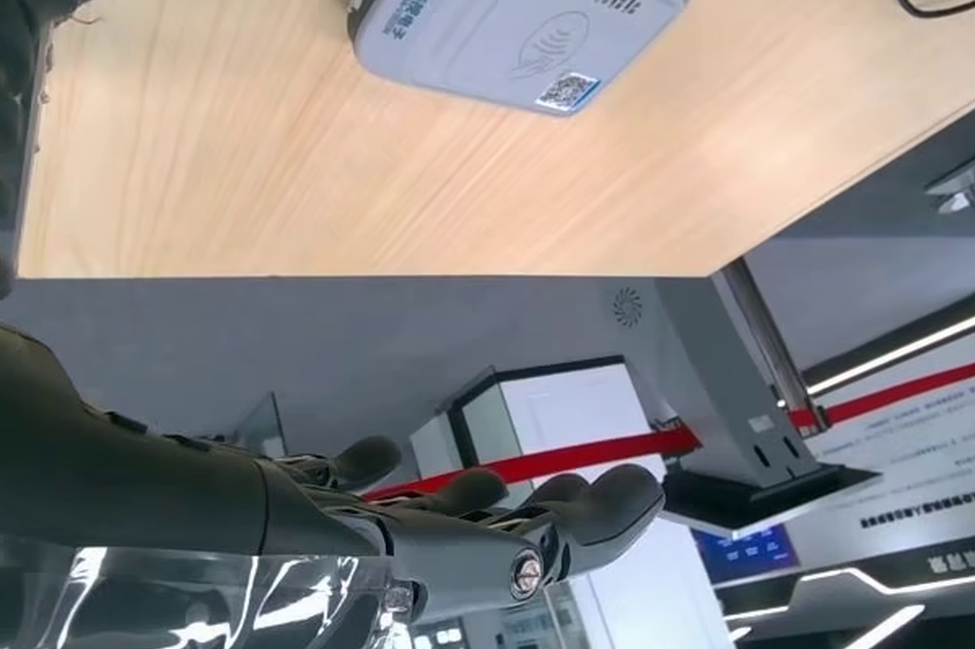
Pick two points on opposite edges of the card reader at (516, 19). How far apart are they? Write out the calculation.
Actual span: about 13.4 cm
Edges: (349, 19), (671, 19)
Span in pixels = 671 - 349 = 322 px
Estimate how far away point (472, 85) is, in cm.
29.5
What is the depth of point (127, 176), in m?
0.32
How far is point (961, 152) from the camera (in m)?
2.89
